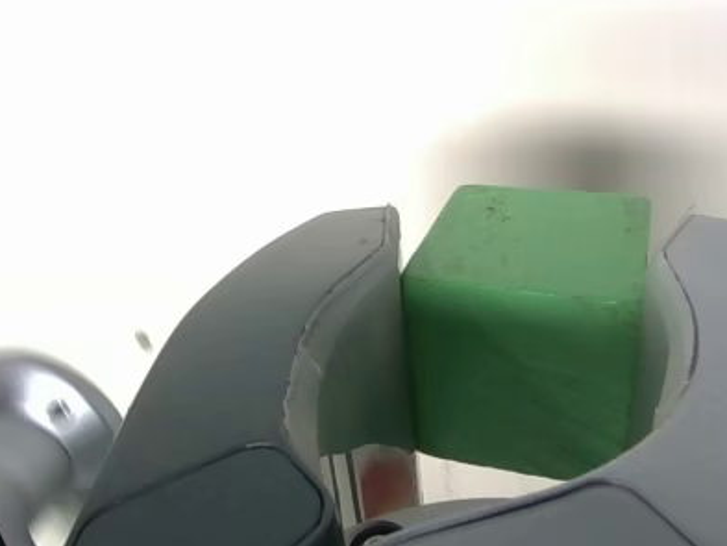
- nearest pick (pixel (302, 50), pixel (89, 369)): pixel (302, 50)
- depth reading for pixel (646, 476): 62 millimetres
- pixel (470, 163) distance from viewpoint: 288 millimetres
- farther of pixel (698, 74) and pixel (161, 176): pixel (161, 176)
